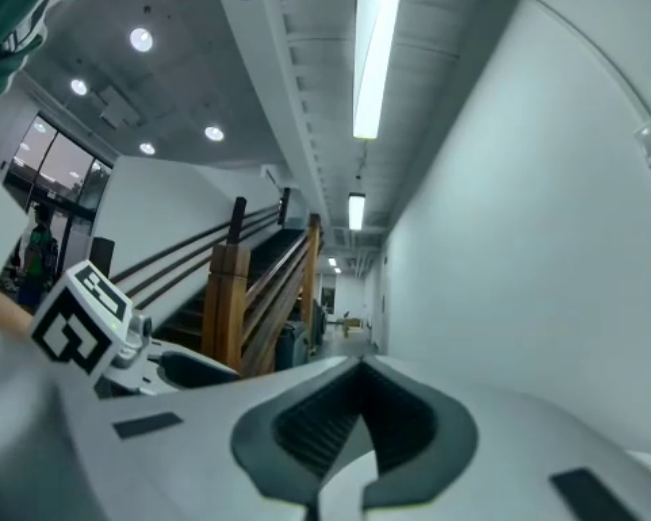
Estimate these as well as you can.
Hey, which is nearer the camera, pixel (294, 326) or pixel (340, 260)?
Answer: pixel (294, 326)
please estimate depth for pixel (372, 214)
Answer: 361 centimeters
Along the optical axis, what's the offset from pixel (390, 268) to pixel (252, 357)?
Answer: -174 centimeters
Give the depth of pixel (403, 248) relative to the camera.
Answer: 238 centimeters
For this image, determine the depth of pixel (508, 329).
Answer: 55 centimeters
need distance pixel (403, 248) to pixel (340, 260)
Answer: 220 centimeters
